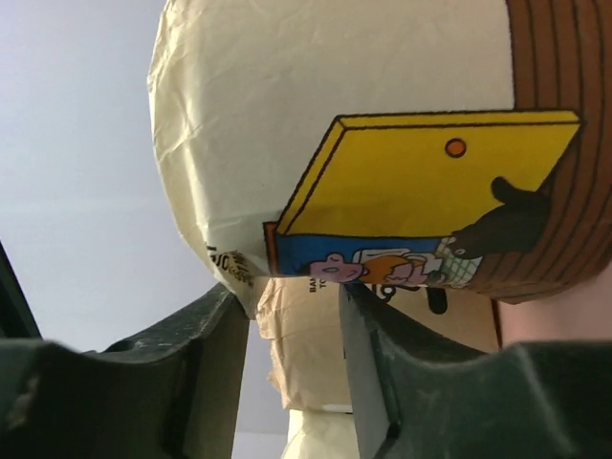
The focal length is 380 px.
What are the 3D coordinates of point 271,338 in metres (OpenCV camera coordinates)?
(-0.015, 0.058, 0.203)

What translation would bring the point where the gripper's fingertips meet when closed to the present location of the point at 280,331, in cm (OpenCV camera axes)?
(-0.8, 3.5, 5.2)

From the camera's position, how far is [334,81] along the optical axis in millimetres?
77

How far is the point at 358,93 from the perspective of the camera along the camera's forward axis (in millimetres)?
77

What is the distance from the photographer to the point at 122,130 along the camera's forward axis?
41.4cm

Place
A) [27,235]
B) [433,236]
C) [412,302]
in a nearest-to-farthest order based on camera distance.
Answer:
[433,236] < [412,302] < [27,235]

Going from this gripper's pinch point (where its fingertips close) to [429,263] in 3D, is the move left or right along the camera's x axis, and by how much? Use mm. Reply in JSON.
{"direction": "right", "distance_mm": 37}

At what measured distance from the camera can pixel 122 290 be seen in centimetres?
50.7

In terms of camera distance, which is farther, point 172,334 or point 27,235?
point 27,235

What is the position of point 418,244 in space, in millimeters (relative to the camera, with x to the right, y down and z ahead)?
(30, 3, 95)

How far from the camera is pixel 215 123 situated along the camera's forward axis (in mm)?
82

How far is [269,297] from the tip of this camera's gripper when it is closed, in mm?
68

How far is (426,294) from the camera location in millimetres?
194

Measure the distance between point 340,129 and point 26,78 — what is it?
468mm

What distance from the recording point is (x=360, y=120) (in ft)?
0.255

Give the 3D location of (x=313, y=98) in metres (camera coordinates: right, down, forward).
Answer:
(0.003, -0.028, 0.078)

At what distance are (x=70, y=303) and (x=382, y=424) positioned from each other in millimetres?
581

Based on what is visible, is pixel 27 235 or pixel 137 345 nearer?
pixel 137 345

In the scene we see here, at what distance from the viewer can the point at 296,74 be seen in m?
0.078

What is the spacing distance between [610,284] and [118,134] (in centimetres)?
44.5

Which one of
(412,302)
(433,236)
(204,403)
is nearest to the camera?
(204,403)

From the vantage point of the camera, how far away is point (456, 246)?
0.096 m

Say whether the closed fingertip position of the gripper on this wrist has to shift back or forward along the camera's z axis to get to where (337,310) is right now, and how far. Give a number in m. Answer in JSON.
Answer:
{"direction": "forward", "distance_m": 0.050}

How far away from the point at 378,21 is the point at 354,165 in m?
0.029

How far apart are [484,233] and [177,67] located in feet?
0.272

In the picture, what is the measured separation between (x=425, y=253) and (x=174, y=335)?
0.212ft
